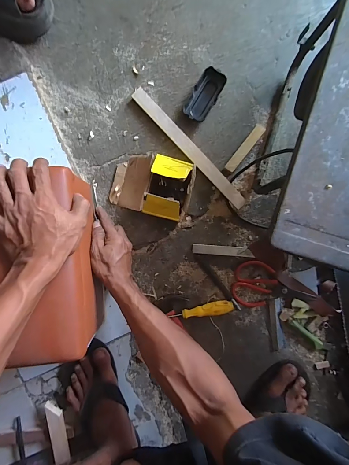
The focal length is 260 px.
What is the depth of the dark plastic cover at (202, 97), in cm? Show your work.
Edges: (218, 71), (189, 118)
Actual size ≈ 11.6 cm
Apparent size = sqrt((218 - 189)^2 + (118 - 71)^2) = 55 px
Distance = focal length * actual size / apparent size = 260 * 11.6 / 55 = 54.8 cm
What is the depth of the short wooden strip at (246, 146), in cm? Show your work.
Edges: (262, 125), (226, 173)
Actual size ≈ 12.7 cm
Apparent size = sqrt((262 - 226)^2 + (173 - 125)^2) = 60 px
Distance = focal length * actual size / apparent size = 260 * 12.7 / 60 = 55.0 cm
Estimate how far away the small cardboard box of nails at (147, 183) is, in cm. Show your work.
Edges: (113, 175), (190, 196)
Actual size ≈ 16.1 cm
Apparent size = sqrt((190 - 113)^2 + (196 - 175)^2) = 80 px
Distance = focal length * actual size / apparent size = 260 * 16.1 / 80 = 52.3 cm
